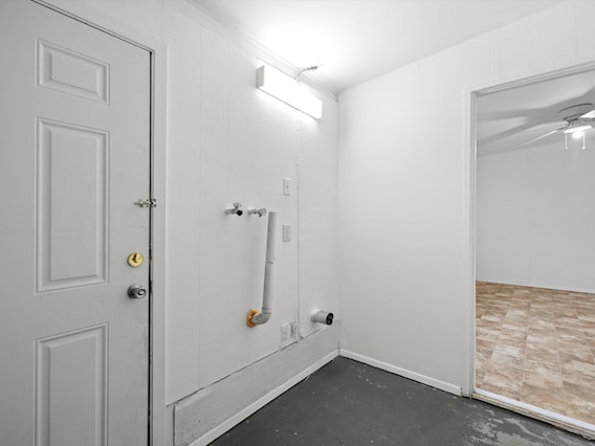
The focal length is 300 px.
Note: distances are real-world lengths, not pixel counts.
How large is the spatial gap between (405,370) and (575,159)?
15.8ft

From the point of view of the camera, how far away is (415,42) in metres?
1.98

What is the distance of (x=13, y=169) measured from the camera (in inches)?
42.8

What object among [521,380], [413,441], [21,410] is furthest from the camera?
[521,380]

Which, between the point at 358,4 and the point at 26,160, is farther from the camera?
the point at 358,4

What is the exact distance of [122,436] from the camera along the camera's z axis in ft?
4.42

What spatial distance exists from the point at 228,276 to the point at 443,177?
1577 mm

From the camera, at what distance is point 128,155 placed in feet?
4.46

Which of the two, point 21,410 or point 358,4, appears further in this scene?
point 358,4

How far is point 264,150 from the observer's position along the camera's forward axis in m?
1.99

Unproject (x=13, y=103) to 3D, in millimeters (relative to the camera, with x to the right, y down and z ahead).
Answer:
(-988, -417, 1080)

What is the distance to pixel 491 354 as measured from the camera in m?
2.58

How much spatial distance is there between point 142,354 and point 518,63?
8.50ft

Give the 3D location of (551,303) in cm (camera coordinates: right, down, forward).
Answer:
(355, 112, 414)

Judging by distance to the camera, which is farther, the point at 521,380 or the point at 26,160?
the point at 521,380

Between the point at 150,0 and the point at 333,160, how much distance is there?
1628mm

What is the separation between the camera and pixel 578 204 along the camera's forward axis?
15.3 feet

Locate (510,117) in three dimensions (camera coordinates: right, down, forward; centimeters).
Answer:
(260, -128, 363)

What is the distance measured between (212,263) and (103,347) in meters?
0.60

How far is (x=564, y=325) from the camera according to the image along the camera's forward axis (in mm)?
3277

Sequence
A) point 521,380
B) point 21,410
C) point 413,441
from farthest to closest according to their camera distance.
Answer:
point 521,380 → point 413,441 → point 21,410

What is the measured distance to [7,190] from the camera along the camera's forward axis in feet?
3.55

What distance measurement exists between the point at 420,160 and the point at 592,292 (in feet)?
15.2
